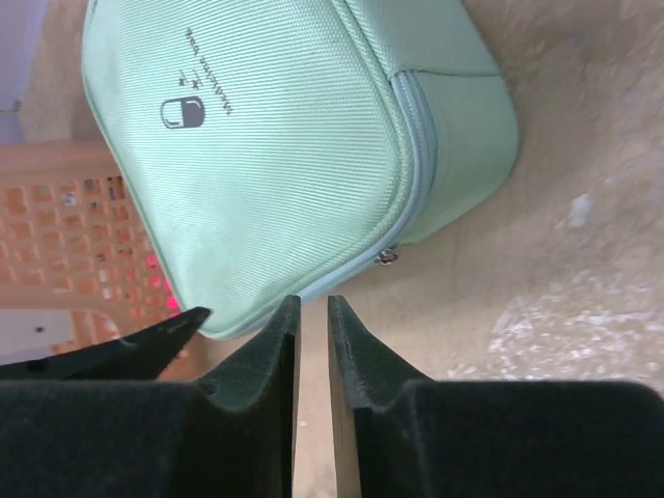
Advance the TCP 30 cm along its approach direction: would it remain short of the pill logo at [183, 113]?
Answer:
no
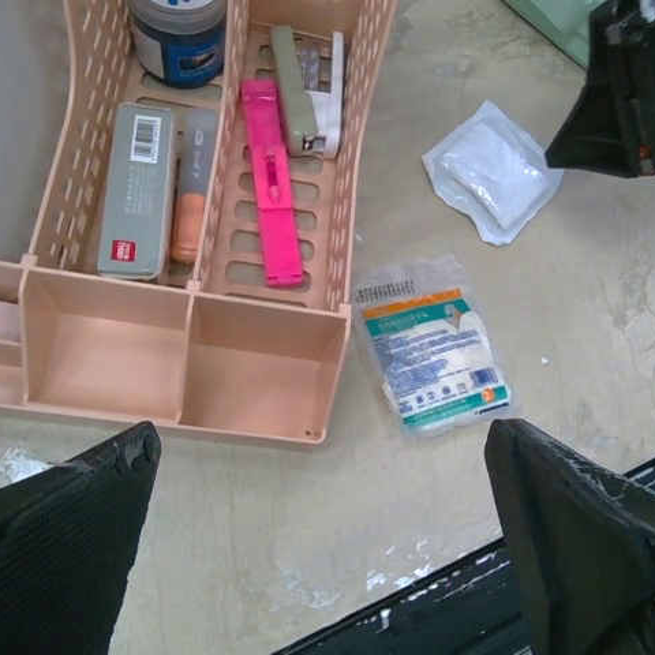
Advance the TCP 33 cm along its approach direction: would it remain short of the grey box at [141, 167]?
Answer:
no
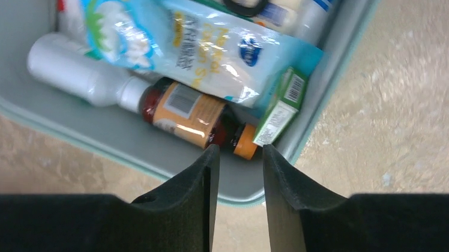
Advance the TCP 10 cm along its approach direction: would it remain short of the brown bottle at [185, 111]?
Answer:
no
